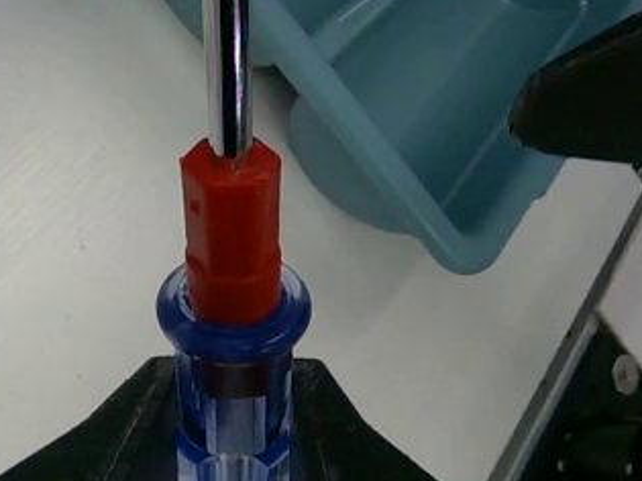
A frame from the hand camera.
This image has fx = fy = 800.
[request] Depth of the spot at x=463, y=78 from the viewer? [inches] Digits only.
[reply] 21.9
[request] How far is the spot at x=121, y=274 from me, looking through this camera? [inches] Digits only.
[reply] 15.5
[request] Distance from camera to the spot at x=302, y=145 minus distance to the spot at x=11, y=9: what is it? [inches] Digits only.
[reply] 2.5
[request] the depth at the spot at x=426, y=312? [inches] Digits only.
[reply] 20.2
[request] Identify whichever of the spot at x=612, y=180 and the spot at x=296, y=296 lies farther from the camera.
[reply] spot at x=612, y=180
